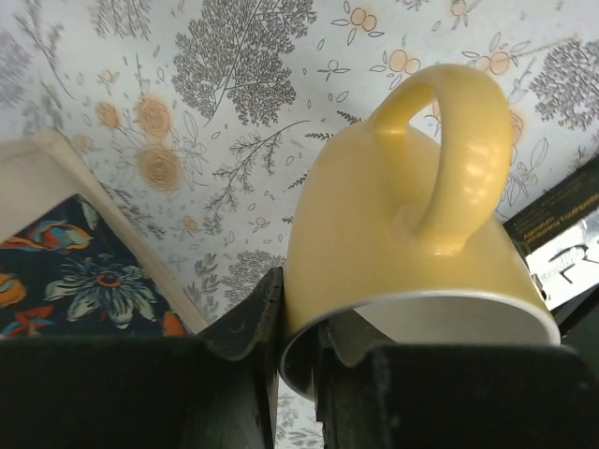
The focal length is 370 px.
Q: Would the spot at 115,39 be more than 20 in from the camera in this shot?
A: No
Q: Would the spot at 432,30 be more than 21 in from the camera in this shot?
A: No
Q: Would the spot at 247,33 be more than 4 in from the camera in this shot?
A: Yes
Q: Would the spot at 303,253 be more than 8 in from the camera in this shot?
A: No
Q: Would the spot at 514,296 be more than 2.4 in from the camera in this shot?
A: Yes
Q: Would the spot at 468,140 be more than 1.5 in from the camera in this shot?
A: Yes
